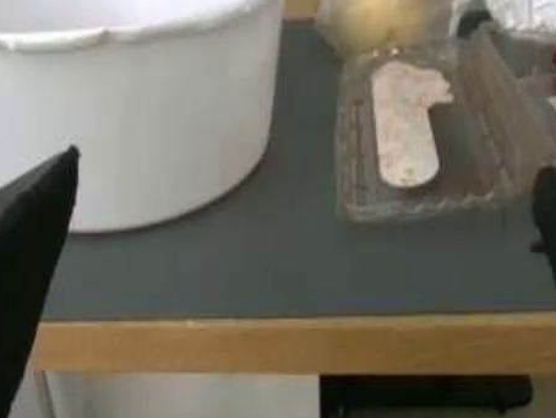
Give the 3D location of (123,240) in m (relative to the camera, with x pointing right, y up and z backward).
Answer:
(-0.087, -0.013, -0.331)

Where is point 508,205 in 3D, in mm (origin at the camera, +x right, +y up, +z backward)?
(128, 2, -337)

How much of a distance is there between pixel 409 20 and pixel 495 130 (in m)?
0.151

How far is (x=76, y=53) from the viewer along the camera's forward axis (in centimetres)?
27.8

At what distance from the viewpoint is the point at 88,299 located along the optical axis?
0.301m

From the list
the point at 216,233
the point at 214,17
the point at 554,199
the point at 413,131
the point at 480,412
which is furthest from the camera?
the point at 480,412

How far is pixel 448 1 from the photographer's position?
522 mm

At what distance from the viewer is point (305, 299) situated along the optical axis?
0.967 feet

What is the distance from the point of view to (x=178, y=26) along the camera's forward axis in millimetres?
282

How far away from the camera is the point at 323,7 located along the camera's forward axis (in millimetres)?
511

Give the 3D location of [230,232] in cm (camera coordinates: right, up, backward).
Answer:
(-2.7, -0.9, -33.5)

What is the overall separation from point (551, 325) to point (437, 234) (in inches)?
2.73

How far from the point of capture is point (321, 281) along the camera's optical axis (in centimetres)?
30.3

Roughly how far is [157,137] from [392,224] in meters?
0.133

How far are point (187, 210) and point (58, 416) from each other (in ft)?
3.018

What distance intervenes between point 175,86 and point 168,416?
1011 millimetres

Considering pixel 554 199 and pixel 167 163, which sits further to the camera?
pixel 167 163

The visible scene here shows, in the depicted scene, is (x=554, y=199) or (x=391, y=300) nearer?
(x=554, y=199)

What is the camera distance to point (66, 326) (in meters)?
0.291

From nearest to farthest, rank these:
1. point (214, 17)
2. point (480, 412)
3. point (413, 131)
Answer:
1. point (214, 17)
2. point (413, 131)
3. point (480, 412)

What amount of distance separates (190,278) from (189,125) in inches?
2.39

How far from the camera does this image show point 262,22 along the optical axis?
0.324m

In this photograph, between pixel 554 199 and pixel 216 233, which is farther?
pixel 216 233
